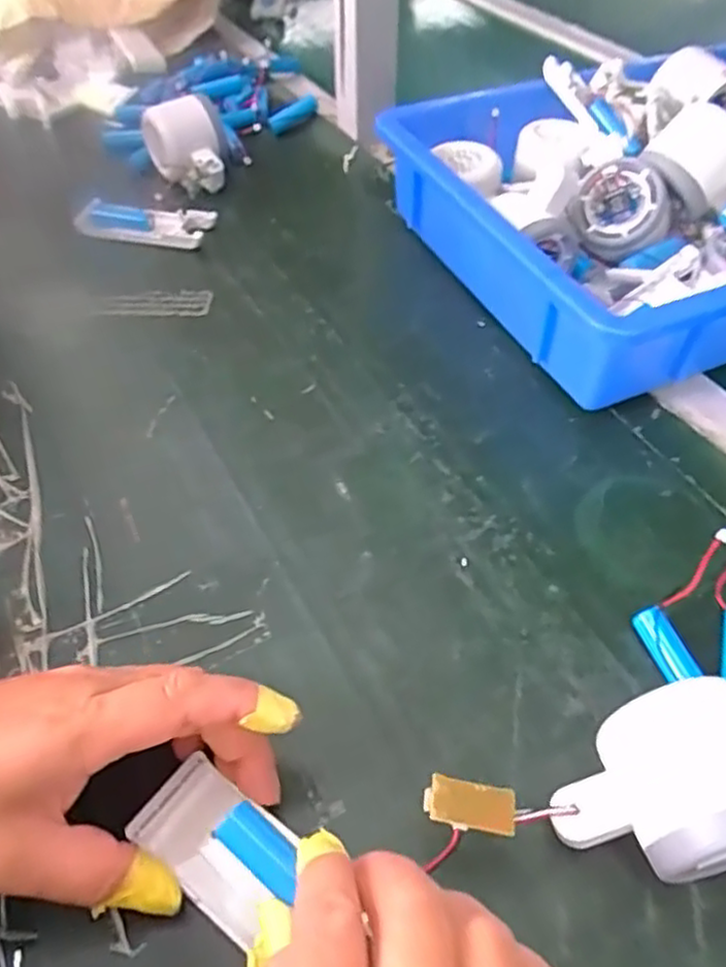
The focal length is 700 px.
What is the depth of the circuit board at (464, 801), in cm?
24.6
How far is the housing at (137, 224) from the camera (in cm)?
55.6
